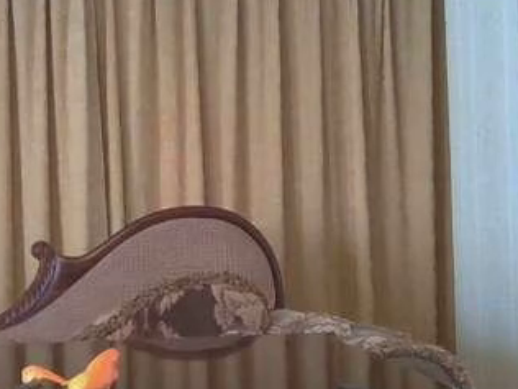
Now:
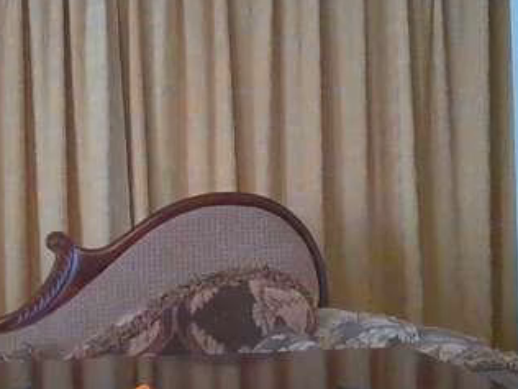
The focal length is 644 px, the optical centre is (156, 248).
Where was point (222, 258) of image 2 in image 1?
[188, 265]
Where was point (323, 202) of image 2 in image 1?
[283, 214]
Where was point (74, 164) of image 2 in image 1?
[56, 179]
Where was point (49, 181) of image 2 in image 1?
[33, 194]
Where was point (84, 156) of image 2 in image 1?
[65, 172]
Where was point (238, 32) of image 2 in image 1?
[206, 58]
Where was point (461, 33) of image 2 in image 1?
[407, 61]
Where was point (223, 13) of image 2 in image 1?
[192, 42]
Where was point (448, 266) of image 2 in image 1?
[397, 272]
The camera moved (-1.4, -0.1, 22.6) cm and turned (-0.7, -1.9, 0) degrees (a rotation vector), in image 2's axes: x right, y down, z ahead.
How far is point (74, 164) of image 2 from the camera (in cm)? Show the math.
Match in image 1: (56, 179)
Lens distortion: small
With the camera's turn undone = (56, 179) rotated by (0.7, 1.9, 0) degrees = (78, 171)
Shift in y = 171 - 164 = 7 px, too small to triangulate
Estimated depth ~ 241.6 cm
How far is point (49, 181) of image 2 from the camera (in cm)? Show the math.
Match in image 1: (33, 194)
Lens distortion: small
With the camera's turn undone = (33, 194) rotated by (0.7, 1.9, 0) degrees = (55, 186)
Shift in x = 55 - 49 = 6 px, too small to triangulate
Estimated depth ~ 240.3 cm
